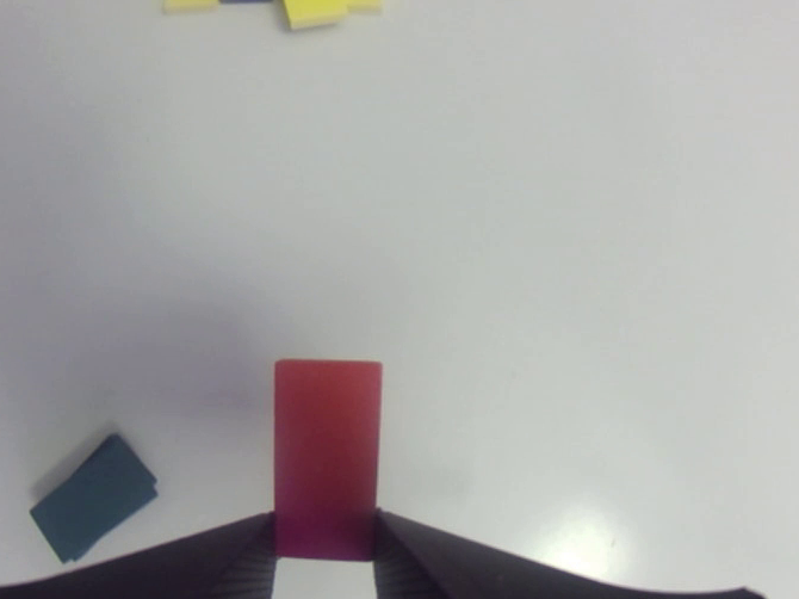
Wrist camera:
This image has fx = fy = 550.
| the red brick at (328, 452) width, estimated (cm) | 2.5 |
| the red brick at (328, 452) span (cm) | 4.9 |
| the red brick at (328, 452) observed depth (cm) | 12.8 |
